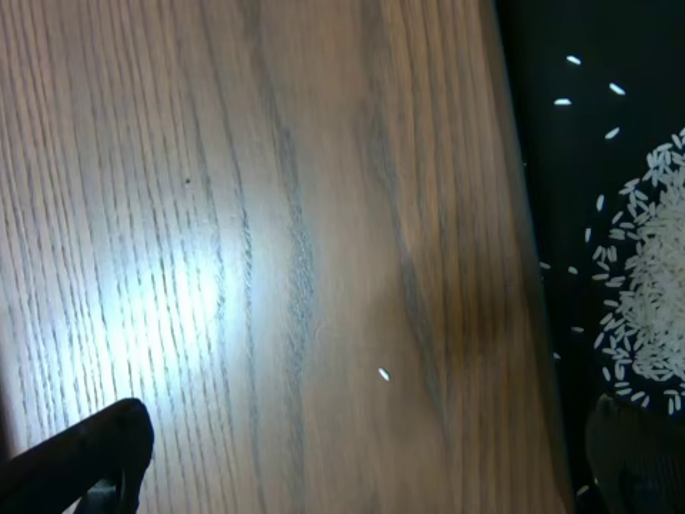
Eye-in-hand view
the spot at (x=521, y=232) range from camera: 8 in.
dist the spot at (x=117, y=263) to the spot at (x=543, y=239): 7 in.
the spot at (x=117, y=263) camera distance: 8 in.
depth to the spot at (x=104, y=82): 8 in.
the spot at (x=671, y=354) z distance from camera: 7 in.
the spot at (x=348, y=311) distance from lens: 8 in.
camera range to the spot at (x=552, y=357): 8 in.
